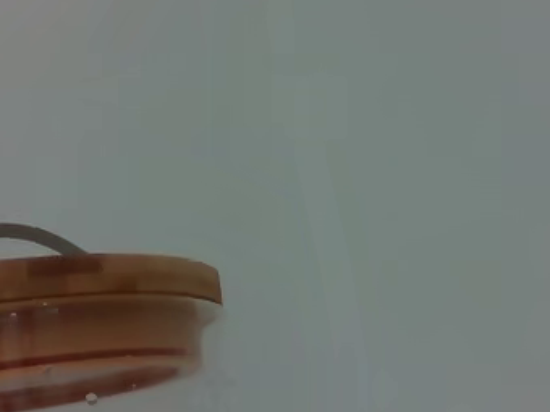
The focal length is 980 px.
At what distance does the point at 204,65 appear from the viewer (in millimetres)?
578

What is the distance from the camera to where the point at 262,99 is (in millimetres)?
568

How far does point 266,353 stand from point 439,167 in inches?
5.61

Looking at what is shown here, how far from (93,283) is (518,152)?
0.295 meters

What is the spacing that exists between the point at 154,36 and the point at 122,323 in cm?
29.9

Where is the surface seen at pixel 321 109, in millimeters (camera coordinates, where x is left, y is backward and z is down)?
(-26, -560, -55)

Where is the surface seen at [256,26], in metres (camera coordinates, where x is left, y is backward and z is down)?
(0.011, -0.575, -0.105)

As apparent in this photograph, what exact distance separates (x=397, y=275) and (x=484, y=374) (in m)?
0.071

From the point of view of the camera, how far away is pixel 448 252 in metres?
0.535

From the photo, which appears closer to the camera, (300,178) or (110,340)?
(110,340)

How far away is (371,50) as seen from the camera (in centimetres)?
55.9

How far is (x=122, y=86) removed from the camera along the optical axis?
1.928ft

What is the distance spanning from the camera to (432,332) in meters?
0.532

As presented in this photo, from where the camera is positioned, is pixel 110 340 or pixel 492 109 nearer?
pixel 110 340

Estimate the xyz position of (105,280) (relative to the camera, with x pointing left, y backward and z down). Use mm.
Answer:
(55, -319, 24)

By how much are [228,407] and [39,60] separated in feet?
0.781

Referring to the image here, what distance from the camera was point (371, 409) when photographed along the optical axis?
53.4 centimetres

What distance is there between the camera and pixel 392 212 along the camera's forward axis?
0.544 m

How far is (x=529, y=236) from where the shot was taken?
527 mm

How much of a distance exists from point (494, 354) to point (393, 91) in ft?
0.514
